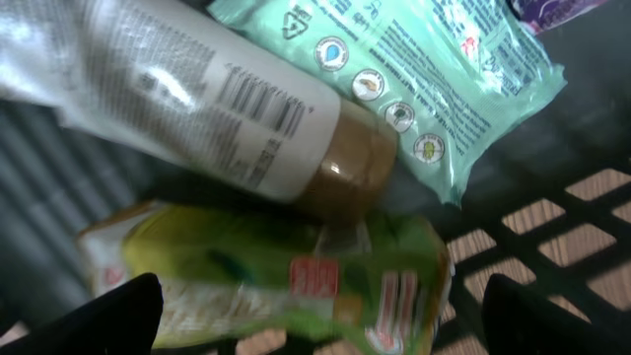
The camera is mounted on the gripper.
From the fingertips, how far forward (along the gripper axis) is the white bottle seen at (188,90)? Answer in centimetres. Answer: Around 3.7 cm to go.
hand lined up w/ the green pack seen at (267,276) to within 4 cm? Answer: yes
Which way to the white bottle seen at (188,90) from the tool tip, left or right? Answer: Left, judging by the image.
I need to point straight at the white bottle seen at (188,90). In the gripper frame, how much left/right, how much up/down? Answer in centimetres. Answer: You'd move 4.2 cm to the left and 5.2 cm up.
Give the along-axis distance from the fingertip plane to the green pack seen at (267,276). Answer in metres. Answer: 0.017 m ahead.
